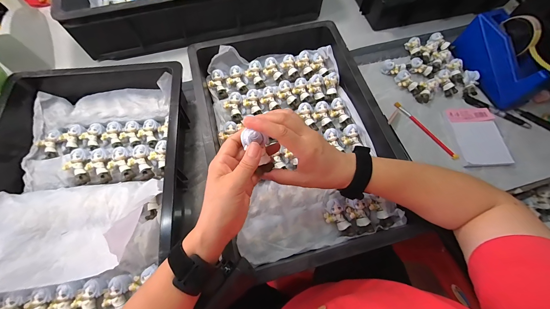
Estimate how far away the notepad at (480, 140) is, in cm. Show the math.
Opposite edges: (446, 110), (514, 162)
Real size parallel to the image plane: about 17.5 cm
Apparent size = sqrt((514 - 446)^2 + (162 - 110)^2) = 86 px
Focal length: about 230 px
Depth = focal length * real size / apparent size = 230 * 17.5 / 86 = 46.8 cm
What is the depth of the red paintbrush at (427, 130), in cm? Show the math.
Opposite edges: (394, 103), (457, 158)
Real size parallel to the image plane: about 18.2 cm
Apparent size = sqrt((457 - 394)^2 + (158 - 103)^2) = 84 px
Depth = focal length * real size / apparent size = 230 * 18.2 / 84 = 49.8 cm
